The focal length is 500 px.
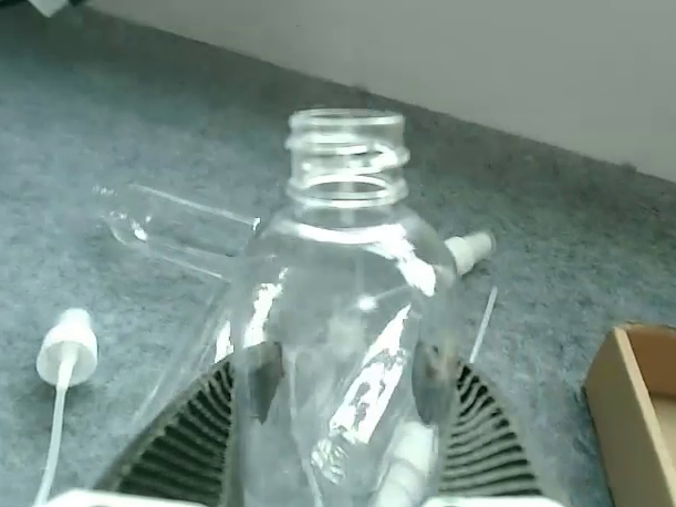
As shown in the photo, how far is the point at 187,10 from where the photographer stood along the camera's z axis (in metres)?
0.558

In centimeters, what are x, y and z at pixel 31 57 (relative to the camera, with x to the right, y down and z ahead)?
(-31.1, -19.9, 51.2)

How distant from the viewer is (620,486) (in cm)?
19.9

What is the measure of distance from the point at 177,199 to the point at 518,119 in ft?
0.963

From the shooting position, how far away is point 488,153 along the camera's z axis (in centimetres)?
41.5

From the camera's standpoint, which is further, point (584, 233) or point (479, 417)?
point (584, 233)

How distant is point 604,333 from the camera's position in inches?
10.73

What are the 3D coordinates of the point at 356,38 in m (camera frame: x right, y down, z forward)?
(0.018, -0.202, 0.472)

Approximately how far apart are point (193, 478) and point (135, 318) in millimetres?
177

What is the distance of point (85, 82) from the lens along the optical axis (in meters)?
0.473

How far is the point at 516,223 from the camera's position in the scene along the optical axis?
345 millimetres

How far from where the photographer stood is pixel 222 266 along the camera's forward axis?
297mm

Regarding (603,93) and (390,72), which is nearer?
(603,93)

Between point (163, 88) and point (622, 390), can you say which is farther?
point (163, 88)

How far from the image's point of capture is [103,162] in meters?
0.373

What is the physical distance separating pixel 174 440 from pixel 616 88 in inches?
16.04

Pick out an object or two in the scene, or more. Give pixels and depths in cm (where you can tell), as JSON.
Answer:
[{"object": "clear bottle", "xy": [342, 312]}, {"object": "pale wall", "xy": [475, 58], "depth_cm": 42.6}]

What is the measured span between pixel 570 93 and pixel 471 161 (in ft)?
0.314
